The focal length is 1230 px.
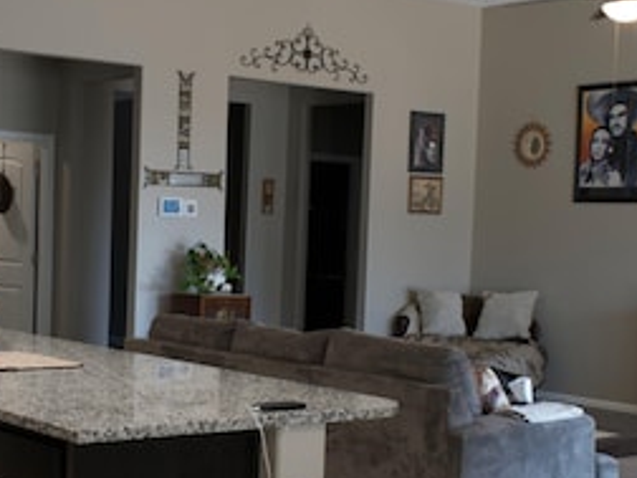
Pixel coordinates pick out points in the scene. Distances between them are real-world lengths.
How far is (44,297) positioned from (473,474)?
5.96 metres

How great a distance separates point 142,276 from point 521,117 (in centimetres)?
363

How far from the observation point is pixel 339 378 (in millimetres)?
4866

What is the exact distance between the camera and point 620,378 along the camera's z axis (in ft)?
31.4

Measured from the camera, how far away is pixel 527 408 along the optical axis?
498cm

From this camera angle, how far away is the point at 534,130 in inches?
407

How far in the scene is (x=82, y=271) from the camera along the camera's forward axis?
9.93 meters

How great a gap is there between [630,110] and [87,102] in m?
4.18

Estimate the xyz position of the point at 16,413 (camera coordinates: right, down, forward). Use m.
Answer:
(-0.71, 0.41, 2.84)

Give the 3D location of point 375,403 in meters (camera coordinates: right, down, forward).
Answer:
(0.16, 0.45, 3.39)

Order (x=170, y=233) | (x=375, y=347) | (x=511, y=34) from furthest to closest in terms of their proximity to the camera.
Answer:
1. (x=511, y=34)
2. (x=170, y=233)
3. (x=375, y=347)

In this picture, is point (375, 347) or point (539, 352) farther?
point (539, 352)

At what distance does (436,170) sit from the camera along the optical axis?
10.5m

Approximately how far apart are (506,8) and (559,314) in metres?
2.61

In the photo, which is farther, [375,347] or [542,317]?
[542,317]

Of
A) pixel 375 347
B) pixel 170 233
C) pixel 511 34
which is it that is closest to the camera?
pixel 375 347

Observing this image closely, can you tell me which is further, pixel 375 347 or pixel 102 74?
pixel 102 74

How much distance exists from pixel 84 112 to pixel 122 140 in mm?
905

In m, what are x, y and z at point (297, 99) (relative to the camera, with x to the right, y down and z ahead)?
(-0.20, -1.23, 11.16)

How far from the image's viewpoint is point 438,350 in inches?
183

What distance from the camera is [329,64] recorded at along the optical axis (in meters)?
9.75

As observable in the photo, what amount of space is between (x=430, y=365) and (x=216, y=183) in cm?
465

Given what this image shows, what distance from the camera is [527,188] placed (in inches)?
408
